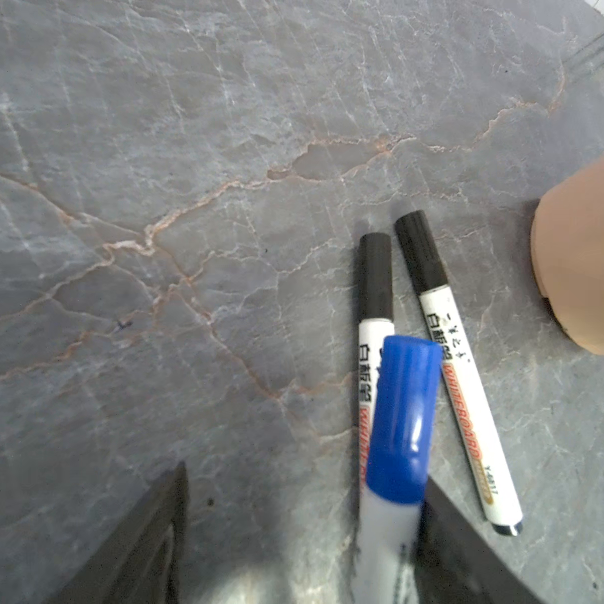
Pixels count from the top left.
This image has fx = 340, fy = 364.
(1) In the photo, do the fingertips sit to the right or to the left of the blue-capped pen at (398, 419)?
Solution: Left
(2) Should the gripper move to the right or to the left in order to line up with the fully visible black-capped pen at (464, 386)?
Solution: Right
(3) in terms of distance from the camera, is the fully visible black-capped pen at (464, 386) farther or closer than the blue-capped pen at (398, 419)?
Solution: Farther
